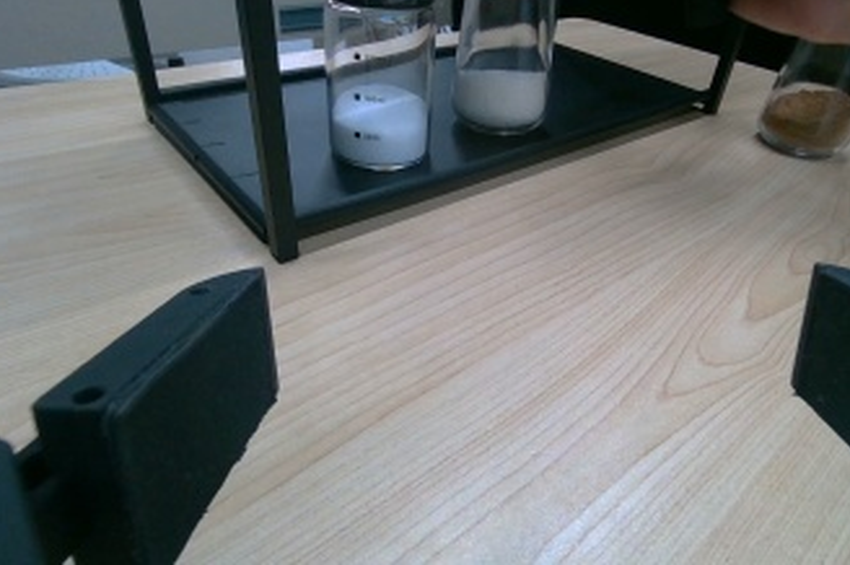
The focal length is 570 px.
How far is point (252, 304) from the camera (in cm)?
8.5
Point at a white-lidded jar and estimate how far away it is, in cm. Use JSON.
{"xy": [504, 50], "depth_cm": 37.5}
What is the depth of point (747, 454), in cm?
20.8
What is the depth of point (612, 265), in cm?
30.2
